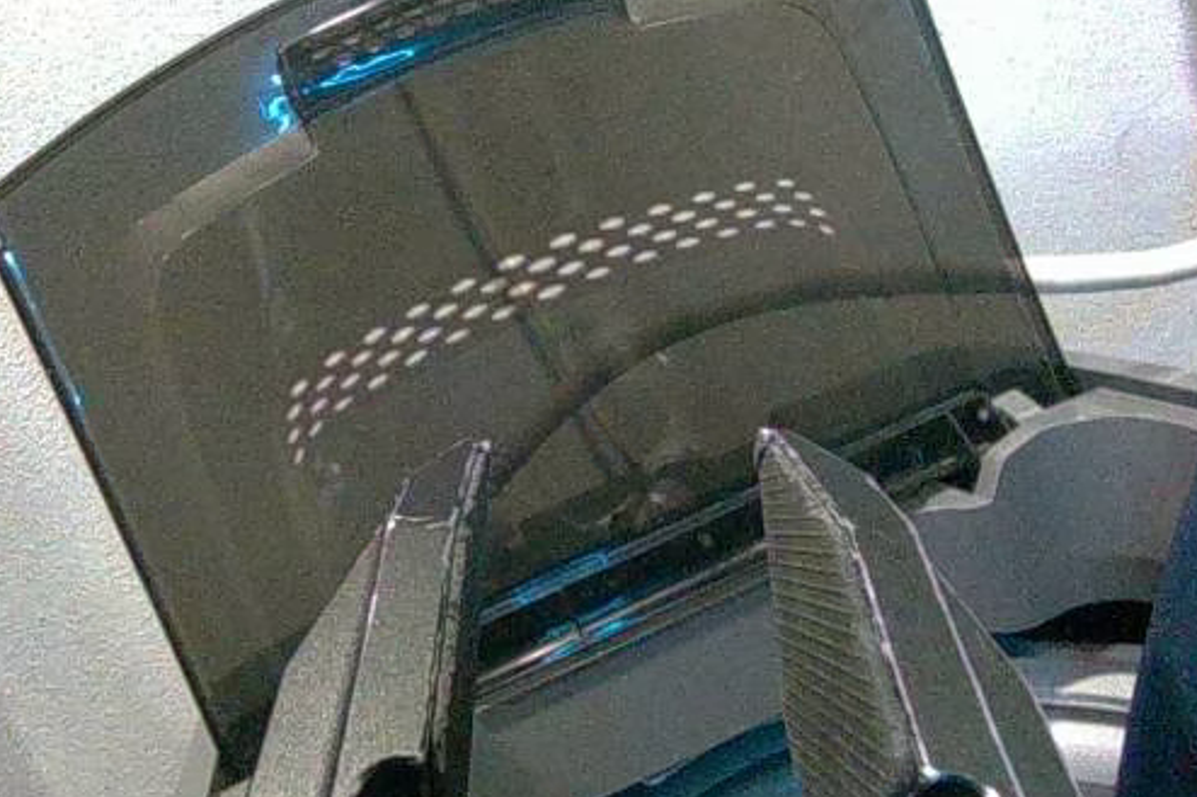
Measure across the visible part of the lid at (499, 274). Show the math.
Physical span ≈ 42.9 cm
Edge pixels: (91, 462), (946, 70)
Span in the image = √((946 − 91)² + (462 − 70)²) = 941 px
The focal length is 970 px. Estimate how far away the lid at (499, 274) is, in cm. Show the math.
Depth = focal length × physical span ÷ span in the image = 970 × 42.9 ÷ 941 = 44.2 cm
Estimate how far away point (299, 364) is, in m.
0.418
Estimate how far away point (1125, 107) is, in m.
0.662
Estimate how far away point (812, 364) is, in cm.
43.6
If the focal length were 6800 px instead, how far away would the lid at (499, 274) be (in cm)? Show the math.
Depth = focal length × physical span ÷ span in the image = 6800 × 42.9 ÷ 941 = 310.0 cm
